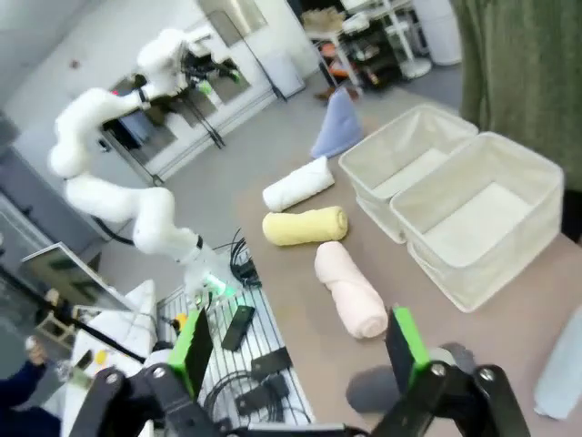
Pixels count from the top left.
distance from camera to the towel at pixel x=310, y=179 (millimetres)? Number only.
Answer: 933
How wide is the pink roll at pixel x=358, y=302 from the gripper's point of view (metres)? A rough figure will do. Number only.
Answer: 0.07
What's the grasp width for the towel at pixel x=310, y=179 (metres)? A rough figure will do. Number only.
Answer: 0.08
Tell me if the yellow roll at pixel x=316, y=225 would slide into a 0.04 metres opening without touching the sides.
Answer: No.
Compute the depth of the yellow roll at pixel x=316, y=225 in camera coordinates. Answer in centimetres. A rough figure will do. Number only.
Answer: 78
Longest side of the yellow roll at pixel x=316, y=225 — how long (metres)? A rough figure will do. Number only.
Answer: 0.22
